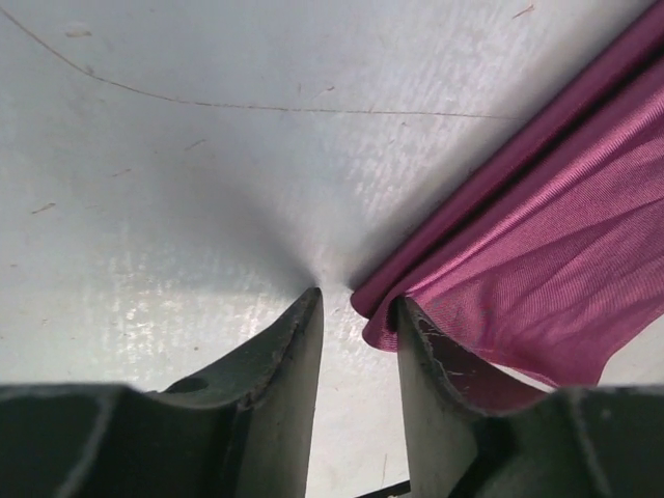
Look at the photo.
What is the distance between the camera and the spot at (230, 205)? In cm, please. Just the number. 11.5
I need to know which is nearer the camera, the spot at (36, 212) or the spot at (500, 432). spot at (500, 432)
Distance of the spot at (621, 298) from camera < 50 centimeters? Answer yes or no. yes
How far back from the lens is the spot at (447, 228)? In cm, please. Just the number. 14.4
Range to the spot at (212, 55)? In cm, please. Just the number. 8.9
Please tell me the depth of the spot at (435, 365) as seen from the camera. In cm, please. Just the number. 8.4
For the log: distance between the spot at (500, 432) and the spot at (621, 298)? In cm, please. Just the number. 24.6
